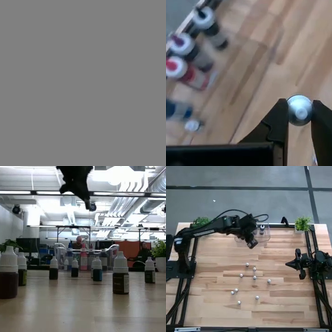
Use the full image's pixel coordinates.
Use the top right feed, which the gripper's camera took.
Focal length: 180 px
[request] The point at (229, 132) and the small bottle at pixel (300, 110): which is further from the camera?
[reply] I think the point at (229, 132).
[request] What is the distance between the camera and the point at (264, 51)?
[reply] Somewhere near 0.380 m.
[request] Camera-to-point at (214, 4) range?
[reply] I'd say 0.422 m.
[request] Can you tell how far the point at (210, 59) is from the camera?
[reply] The camera is 0.375 m from the point at (210, 59).
[request] Which is closest to the camera between the point at (187, 43) and the point at (229, 7)?
[reply] Looks like the point at (187, 43).
[request] Let me know the depth of the point at (307, 7).
[reply] Looks like 0.389 m.
